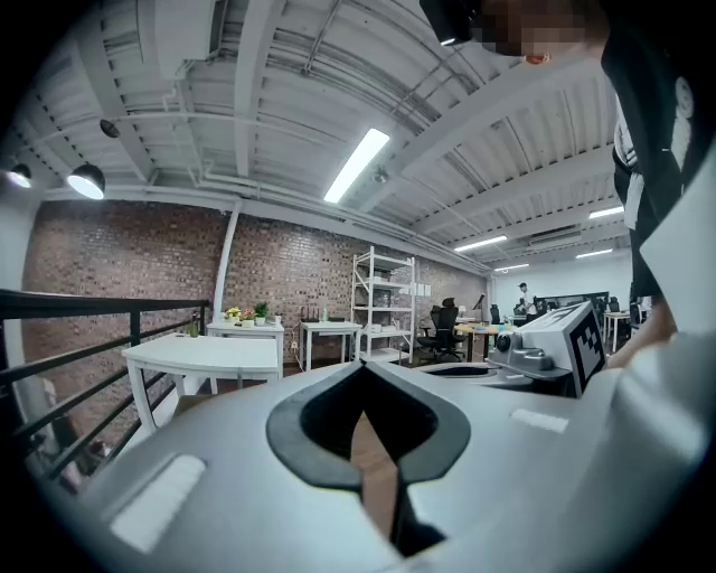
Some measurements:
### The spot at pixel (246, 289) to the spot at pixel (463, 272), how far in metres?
approx. 6.07 meters

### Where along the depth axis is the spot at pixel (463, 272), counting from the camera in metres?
approx. 5.31 meters

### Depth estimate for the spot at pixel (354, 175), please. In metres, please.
approx. 1.63 meters

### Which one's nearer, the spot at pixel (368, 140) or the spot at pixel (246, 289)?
the spot at pixel (368, 140)

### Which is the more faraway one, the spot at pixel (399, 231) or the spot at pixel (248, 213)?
the spot at pixel (399, 231)

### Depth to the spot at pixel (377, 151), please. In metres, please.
approx. 1.31 meters

